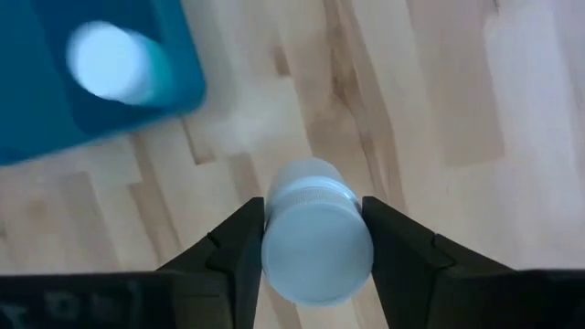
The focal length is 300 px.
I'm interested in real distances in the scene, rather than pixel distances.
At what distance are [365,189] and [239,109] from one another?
0.11 metres

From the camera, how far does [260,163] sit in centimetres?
22.2

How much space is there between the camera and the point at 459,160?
21.2 cm

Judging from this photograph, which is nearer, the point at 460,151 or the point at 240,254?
the point at 240,254

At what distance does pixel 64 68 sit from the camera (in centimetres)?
22.2

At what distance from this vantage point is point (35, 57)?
0.727ft

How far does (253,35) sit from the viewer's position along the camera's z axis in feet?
0.69

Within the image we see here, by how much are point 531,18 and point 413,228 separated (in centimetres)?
20.6

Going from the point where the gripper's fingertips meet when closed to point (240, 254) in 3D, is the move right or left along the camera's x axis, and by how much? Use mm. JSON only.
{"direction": "left", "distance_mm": 22}

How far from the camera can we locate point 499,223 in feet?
0.71

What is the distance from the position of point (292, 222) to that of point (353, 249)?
0.02 metres

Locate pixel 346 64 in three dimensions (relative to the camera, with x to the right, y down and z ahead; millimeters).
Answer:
(39, -70, 208)

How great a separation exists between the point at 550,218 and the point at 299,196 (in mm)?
223

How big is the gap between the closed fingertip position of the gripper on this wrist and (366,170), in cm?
11.9

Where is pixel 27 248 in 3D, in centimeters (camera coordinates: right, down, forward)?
(-21.9, 7.0, 24.6)

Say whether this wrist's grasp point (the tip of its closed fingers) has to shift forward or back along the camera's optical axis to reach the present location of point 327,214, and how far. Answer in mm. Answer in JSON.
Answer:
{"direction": "back", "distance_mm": 19}

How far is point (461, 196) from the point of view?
8.53 inches

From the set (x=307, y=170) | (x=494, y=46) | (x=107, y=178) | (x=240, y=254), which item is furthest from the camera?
(x=107, y=178)

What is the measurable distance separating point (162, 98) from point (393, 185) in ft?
0.55

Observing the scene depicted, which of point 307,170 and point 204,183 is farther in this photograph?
point 204,183

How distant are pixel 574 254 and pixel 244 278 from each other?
0.27m

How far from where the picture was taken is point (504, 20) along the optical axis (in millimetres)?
196

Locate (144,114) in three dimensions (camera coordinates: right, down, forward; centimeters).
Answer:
(-10.9, -3.7, 22.2)

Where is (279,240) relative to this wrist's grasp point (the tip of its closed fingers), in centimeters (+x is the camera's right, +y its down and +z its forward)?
(-1.4, 0.5, -1.8)

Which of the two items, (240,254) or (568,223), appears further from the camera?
(568,223)

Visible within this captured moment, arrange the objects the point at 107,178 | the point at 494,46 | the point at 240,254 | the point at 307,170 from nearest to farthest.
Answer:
the point at 240,254 → the point at 307,170 → the point at 494,46 → the point at 107,178

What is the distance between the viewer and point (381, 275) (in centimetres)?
8.6
